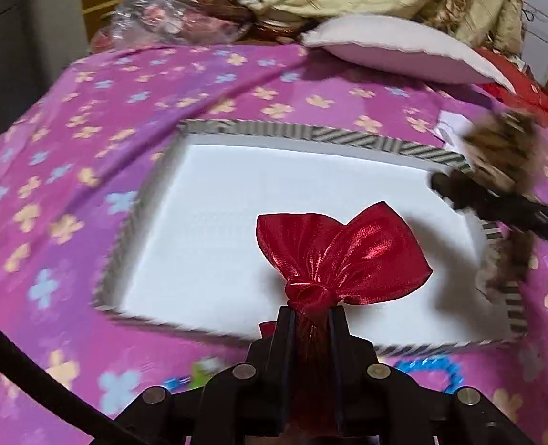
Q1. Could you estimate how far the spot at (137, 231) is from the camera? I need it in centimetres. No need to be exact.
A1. 24

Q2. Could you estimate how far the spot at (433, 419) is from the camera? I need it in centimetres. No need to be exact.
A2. 6

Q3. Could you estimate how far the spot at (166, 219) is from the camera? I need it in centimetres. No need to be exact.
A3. 27

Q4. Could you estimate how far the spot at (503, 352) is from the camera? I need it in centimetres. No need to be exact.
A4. 18

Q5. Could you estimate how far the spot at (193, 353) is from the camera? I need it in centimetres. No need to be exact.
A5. 19

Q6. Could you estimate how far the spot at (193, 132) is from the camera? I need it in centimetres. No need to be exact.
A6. 33

